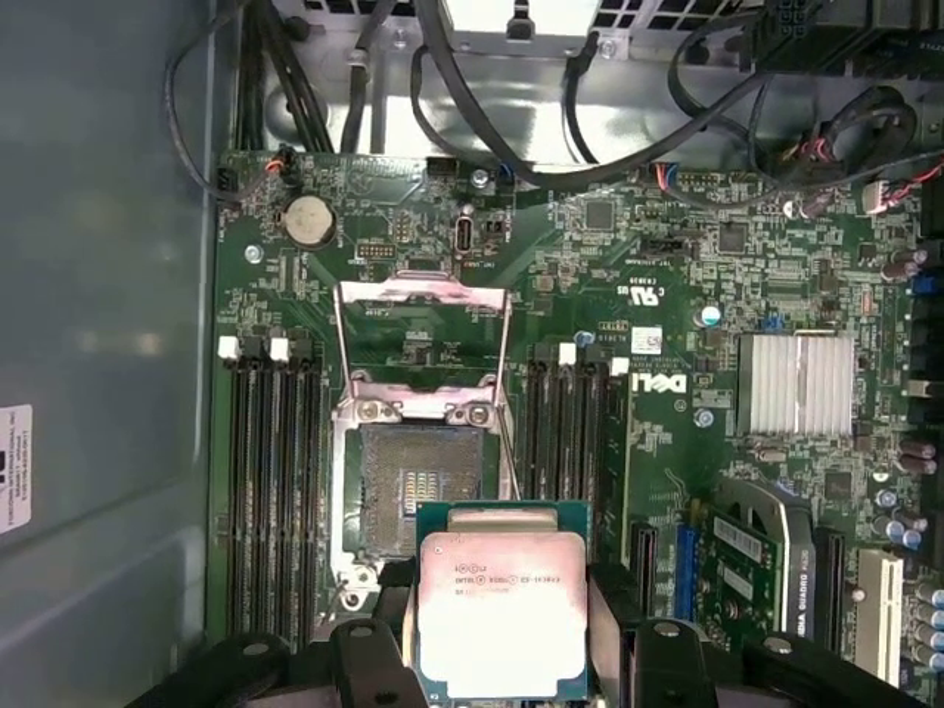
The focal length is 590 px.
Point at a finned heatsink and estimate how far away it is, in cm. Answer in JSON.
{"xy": [797, 384], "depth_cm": 24.3}
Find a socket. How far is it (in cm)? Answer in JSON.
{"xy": [422, 474], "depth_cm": 24.8}
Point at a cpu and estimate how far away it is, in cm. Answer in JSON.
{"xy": [506, 612], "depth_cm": 14.5}
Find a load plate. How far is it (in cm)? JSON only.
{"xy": [466, 295], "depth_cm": 20.3}
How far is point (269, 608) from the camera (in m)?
0.249
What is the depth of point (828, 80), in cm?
24.2
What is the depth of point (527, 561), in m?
0.146
